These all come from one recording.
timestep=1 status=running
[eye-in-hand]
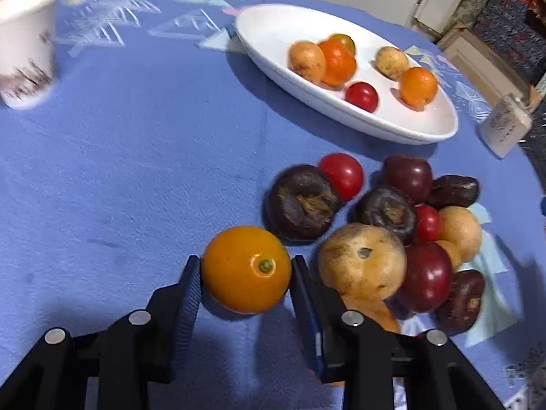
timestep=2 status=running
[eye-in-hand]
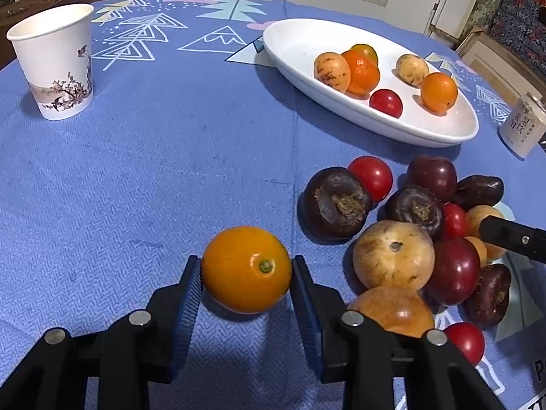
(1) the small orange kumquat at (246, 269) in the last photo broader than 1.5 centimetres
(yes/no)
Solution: yes
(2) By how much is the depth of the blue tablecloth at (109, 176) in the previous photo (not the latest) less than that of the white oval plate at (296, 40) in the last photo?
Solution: 15.5 centimetres
